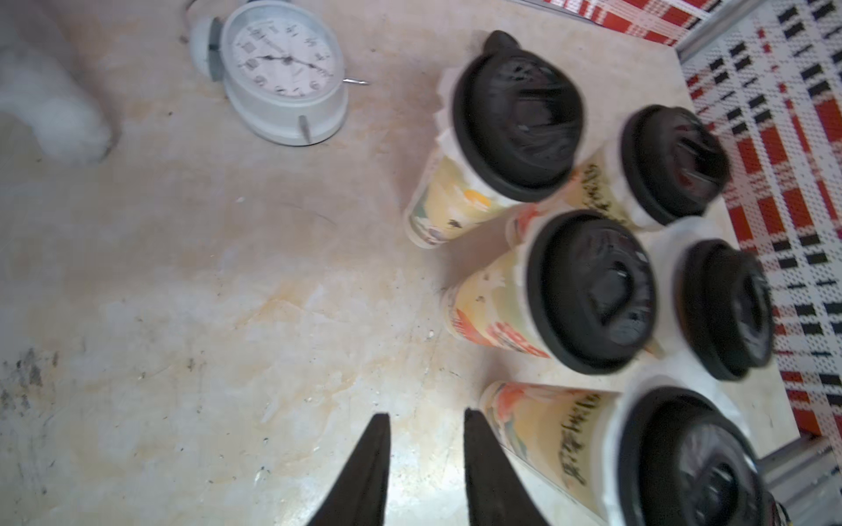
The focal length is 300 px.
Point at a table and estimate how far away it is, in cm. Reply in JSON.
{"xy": [182, 273], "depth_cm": 25.0}
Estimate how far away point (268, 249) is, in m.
0.277
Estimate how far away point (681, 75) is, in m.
0.606
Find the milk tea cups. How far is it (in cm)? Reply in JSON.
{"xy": [479, 309], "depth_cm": 22.8}
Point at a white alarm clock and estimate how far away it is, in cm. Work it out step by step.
Pixel: (283, 68)
Edges: (232, 105), (325, 26)
Apparent size = sqrt((325 - 232)**2 + (105 - 26)**2) = 122 px
Physical size ~ 11.5 cm
Depth = focal length * physical size / apparent size = 300 * 11.5 / 122 = 28.3 cm
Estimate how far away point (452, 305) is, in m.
0.285
